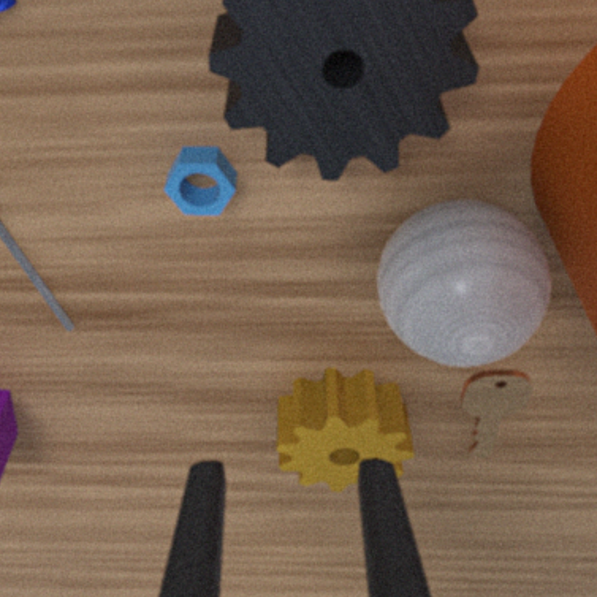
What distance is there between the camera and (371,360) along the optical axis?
226mm

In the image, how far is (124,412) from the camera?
0.814 ft

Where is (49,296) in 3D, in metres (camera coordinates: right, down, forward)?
(-0.078, -0.001, 0.201)

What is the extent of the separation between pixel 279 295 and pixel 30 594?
0.275m

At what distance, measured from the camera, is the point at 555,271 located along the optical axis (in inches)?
7.78

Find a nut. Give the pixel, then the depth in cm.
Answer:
(198,195), 17.3 cm

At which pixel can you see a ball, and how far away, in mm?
[464,282], 150 mm

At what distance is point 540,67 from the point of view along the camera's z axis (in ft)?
0.498

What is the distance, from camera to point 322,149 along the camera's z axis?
14.3cm

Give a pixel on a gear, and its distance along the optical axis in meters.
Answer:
(336, 13), 0.122 meters

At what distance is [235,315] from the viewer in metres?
0.211

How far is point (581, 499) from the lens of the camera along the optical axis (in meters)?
0.292

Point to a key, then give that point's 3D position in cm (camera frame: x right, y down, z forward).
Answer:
[493,403], at (6.9, 3.7, 23.9)

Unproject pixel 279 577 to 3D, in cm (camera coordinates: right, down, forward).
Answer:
(-1.0, 14.5, 35.0)

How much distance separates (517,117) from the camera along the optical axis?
0.161 meters

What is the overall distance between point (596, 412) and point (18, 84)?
0.221 metres
